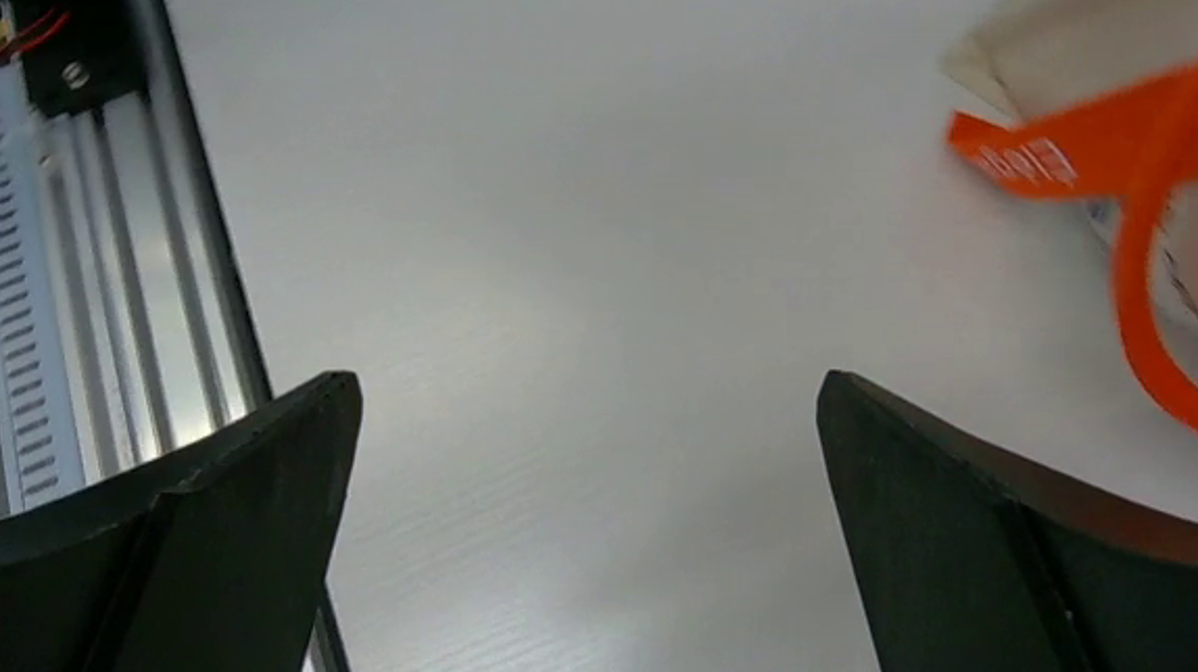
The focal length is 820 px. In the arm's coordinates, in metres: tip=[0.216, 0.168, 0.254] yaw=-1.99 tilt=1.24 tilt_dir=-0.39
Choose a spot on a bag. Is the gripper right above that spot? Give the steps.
Bag: pixel (1117, 49)
Going straight down, the gripper lands at: (639, 522)
Gap right in the image ≈ 0.210 m
Gap up in the image ≈ 0.180 m
Image right, in the arm's axes = (cos(yaw), sin(yaw)) = (cos(-1.99), sin(-1.99)) = (-0.407, -0.913)
Image up, in the arm's axes = (-sin(yaw), cos(yaw)) = (0.913, -0.407)
Move = gap right × image right + gap up × image up = 0.210 × (-0.407, -0.913) + 0.180 × (0.913, -0.407) = (0.079, -0.265) m
Target = tip + move = (0.216, 0.168) + (0.079, -0.265) = (0.295, -0.097) m
Length of the move = √(0.079² + (-0.265)²) = 0.277 m
Lined up (within 0.02 m)? 0.277 ≥ 0.02, so no
